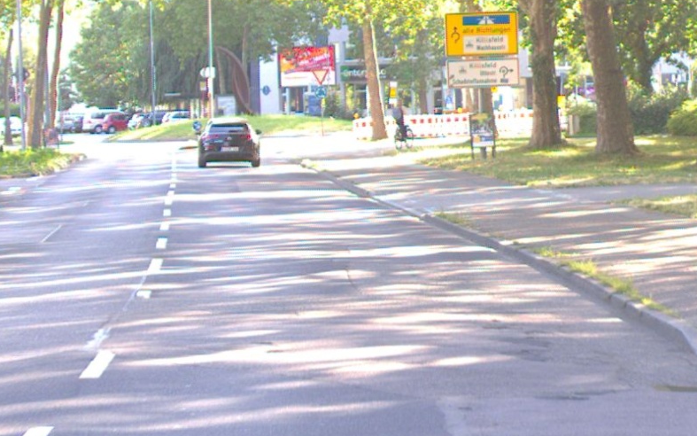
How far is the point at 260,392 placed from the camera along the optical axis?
1770 centimetres

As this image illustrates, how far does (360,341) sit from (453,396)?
4.07 metres

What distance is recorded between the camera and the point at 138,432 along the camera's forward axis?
600 inches

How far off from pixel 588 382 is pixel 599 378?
1.53 ft

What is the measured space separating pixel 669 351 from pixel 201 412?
5.95 meters

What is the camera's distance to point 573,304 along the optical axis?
26510mm

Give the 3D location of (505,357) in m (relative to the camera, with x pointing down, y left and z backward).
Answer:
(0.92, -1.04, -20.18)

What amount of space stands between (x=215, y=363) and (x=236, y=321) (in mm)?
4179

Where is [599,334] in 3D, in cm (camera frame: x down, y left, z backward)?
(88, -191, -2310)

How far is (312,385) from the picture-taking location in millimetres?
18140

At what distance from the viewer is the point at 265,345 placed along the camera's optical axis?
21.4 meters

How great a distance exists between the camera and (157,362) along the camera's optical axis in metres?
19.8

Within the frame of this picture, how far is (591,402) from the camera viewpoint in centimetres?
1707

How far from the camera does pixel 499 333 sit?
22.7 m

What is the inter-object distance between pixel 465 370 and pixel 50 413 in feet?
10.9

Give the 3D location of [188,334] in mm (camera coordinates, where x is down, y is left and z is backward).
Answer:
(852, 1179, -22467)

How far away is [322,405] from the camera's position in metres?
17.0

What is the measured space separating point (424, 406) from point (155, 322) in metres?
7.41
